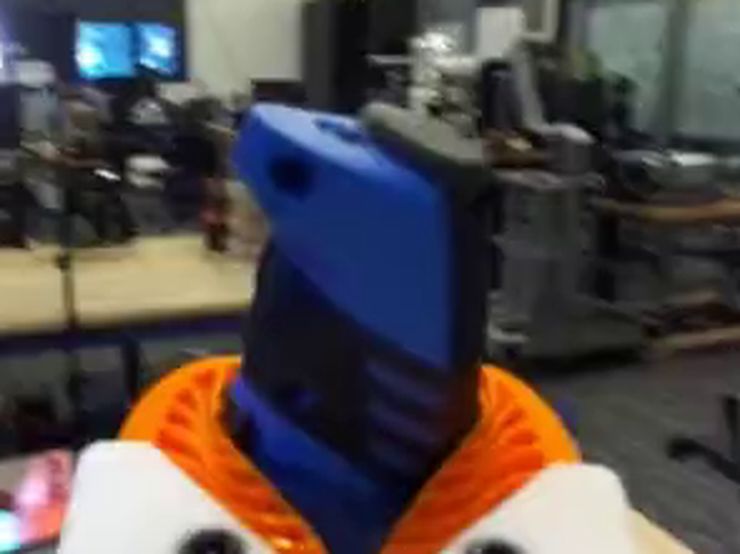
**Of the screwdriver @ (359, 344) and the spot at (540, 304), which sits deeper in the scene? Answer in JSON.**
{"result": "spot at (540, 304)"}

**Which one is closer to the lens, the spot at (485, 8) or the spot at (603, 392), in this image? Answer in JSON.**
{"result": "spot at (603, 392)"}

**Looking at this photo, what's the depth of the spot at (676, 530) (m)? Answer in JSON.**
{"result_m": 2.66}

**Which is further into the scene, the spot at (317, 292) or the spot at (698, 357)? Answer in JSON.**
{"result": "spot at (698, 357)"}

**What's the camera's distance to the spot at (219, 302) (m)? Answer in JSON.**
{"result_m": 2.13}

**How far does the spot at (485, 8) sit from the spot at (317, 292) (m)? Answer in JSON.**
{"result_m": 6.00}

